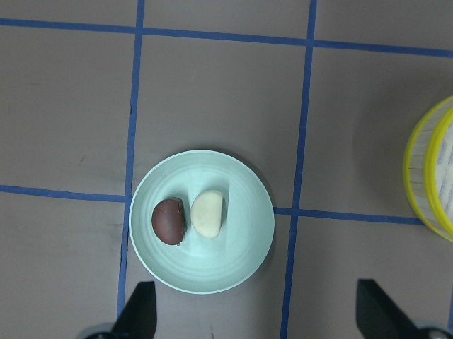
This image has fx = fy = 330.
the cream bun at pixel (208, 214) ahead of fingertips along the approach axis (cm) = 26.8
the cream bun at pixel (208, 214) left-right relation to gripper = left
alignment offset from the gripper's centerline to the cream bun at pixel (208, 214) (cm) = left by 3.9 and down by 2.9
